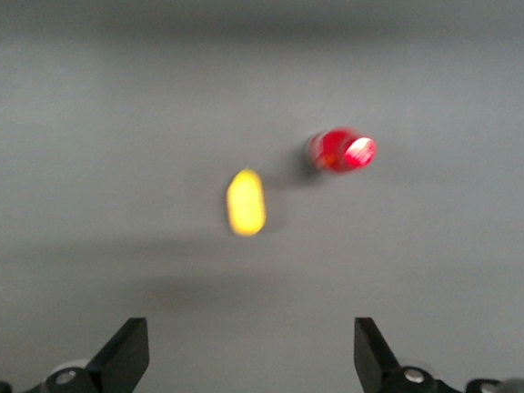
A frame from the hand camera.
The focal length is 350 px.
4 centimetres of clearance, enough for the lemon at (246, 201)?
Answer: no
Determine whether the bottle at (343, 150) or the lemon at (246, 201) is closer to the camera.
Answer: the bottle
Please estimate the real-world length of the lemon at (246, 201), taking its longest visible dimension. I need it in centimeters. A rough figure will do. Spell it out.
Answer: nine centimetres
